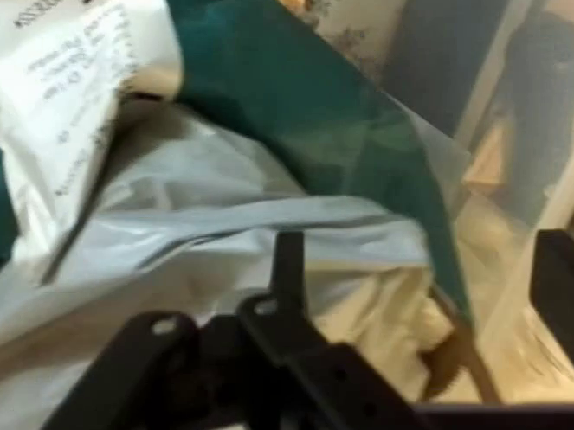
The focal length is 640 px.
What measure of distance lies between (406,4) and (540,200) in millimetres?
221

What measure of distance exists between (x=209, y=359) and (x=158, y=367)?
0.042 ft

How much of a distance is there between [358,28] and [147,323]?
0.424 metres

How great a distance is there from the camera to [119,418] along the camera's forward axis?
0.308ft

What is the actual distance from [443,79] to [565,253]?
0.345 m

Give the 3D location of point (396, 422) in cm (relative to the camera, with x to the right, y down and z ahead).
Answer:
(1.5, 2.7, 8.5)

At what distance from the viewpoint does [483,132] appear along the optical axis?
0.421 meters

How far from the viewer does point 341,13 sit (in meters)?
0.487

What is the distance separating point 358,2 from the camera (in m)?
0.486

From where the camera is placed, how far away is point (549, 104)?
355 mm

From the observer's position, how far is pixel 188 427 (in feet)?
0.384

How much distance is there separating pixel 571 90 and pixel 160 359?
0.991 ft

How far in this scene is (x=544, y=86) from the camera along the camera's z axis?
1.182ft

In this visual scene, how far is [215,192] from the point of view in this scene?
0.201 metres

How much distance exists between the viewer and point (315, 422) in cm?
9.2

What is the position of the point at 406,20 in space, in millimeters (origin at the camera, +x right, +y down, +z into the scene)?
(96, -157, 501)

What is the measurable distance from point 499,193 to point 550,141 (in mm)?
55

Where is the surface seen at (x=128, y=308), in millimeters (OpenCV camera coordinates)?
(-47, 27, 191)
